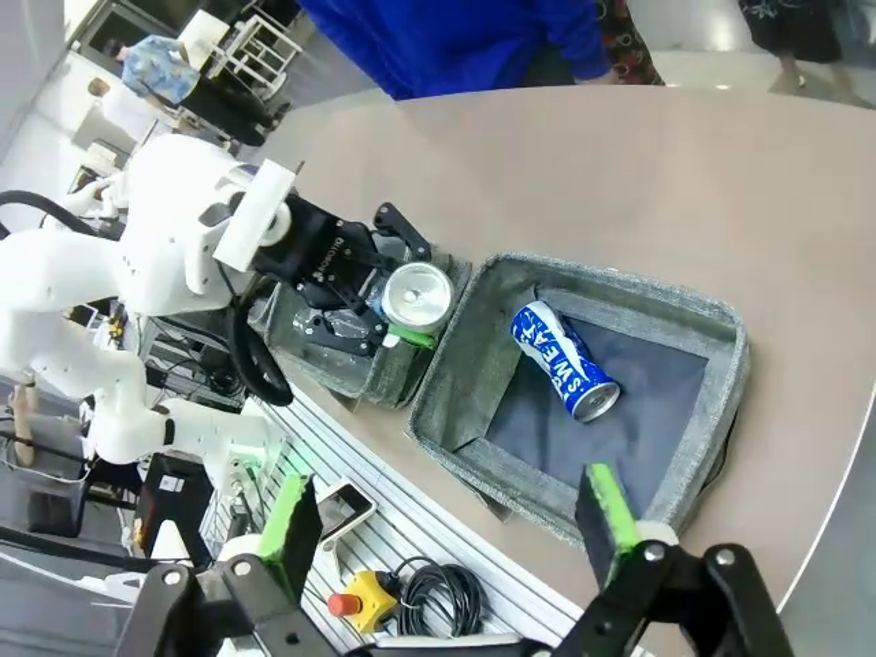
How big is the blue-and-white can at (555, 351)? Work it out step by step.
True size ≈ 13.2 cm
Edges: (522, 310), (604, 412)
Size in pixels = √((604 - 522)² + (412 - 310)²) = 131 px
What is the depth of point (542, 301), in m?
0.54
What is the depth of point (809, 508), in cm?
30.9
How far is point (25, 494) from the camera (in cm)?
224.4
